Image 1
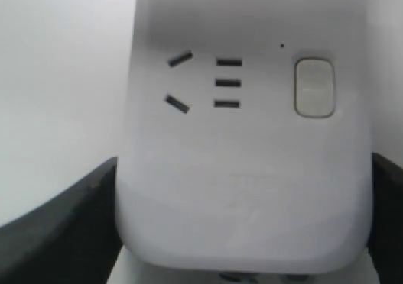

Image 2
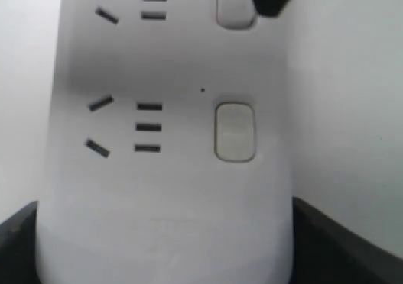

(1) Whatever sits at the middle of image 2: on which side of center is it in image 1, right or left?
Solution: Right.
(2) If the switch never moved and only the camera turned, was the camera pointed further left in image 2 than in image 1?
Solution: No.
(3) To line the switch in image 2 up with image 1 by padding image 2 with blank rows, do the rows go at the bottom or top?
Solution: Bottom.
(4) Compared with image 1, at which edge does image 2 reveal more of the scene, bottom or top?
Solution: Top.
